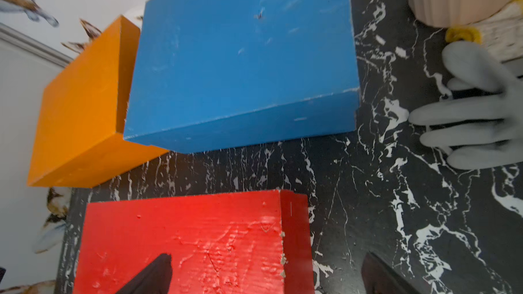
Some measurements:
### With a barrier placed midway between the blue shoebox located at (246, 75) and the grey glove located at (484, 155), which side of it in the image, left or right, would the arm reach to grab the blue shoebox located at (246, 75)?
left

### Seen from the camera, which direction should I sweep my arm to get from the grey glove located at (484, 155) over to the blue shoebox located at (246, 75): right or left?
left

